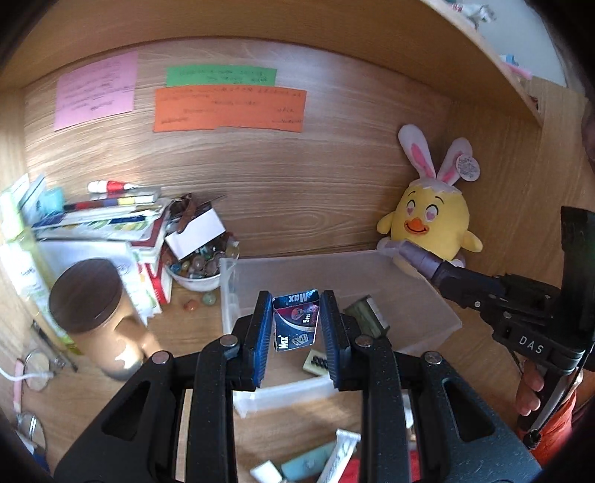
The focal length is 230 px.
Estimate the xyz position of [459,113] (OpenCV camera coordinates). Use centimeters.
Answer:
(32.8, -26.0, 32.3)

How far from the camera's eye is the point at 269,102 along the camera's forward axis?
0.876 feet

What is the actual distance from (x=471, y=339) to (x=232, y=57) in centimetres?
54.3

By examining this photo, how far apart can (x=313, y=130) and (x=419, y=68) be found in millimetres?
190

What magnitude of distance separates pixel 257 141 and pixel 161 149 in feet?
0.446

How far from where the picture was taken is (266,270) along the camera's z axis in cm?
27.8

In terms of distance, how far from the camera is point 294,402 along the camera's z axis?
192mm

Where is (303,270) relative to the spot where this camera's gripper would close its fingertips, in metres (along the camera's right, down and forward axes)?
(0.008, 0.003, 0.164)

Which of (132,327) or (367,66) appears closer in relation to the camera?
(132,327)

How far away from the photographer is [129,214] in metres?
0.198

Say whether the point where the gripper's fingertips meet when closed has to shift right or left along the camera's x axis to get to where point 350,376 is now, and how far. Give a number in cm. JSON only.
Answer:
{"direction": "right", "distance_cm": 1.7}

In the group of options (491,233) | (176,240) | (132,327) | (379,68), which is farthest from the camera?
(491,233)

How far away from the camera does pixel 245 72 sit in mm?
231

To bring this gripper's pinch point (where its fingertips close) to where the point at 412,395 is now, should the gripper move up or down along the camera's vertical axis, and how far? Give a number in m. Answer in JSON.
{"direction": "down", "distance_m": 0.016}

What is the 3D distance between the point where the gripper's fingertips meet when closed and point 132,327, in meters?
0.145

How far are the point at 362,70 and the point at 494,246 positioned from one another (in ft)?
1.243

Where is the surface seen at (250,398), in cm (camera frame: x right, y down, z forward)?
(-3.4, 11.4, 13.4)

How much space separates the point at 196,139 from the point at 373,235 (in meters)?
0.385

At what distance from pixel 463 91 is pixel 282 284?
416mm

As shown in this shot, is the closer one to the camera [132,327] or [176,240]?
[132,327]

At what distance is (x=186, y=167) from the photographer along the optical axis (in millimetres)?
279

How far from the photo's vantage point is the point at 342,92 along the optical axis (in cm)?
28.6

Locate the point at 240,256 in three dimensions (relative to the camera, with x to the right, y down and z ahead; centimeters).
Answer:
(-9.7, 2.6, 38.3)

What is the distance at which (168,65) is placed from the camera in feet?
0.620

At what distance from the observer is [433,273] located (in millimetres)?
172

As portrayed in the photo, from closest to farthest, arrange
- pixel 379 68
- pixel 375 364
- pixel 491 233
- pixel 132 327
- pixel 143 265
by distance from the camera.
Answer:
pixel 375 364 < pixel 132 327 < pixel 143 265 < pixel 379 68 < pixel 491 233
